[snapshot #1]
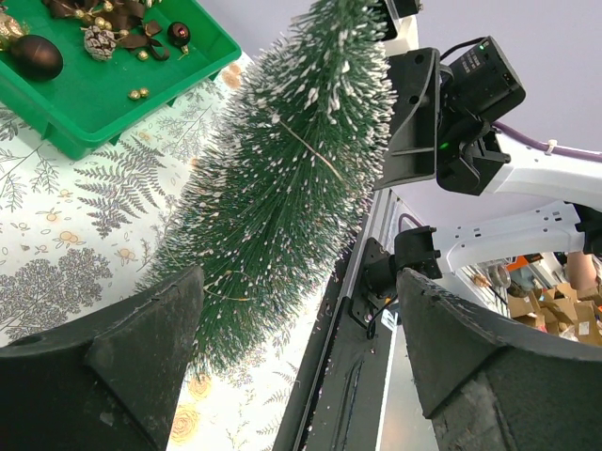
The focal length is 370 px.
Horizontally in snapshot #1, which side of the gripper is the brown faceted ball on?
left

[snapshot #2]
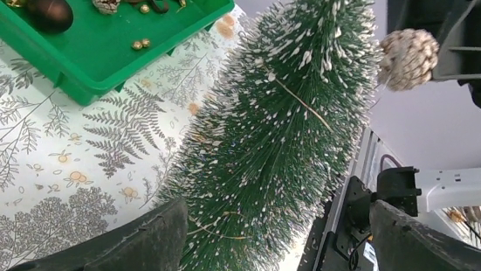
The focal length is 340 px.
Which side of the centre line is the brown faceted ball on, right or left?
left

